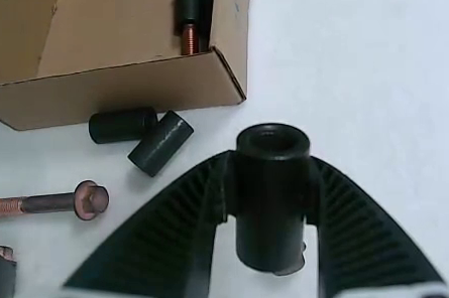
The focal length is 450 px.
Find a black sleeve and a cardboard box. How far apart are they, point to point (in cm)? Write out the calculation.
Black sleeve: at (273, 196), depth: about 12.5 cm
Cardboard box: at (106, 96), depth: about 25.0 cm
Difference across the image: about 9.9 cm
Depth difference = 25.0 - 12.5 = 12.5 cm
Total distance = sqrt(difference across the image^2 + depth difference^2) = sqrt(9.9^2 + 12.5^2) = 15.9 cm
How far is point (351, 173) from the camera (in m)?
0.228
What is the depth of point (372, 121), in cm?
23.9
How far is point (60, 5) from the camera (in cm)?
33.2
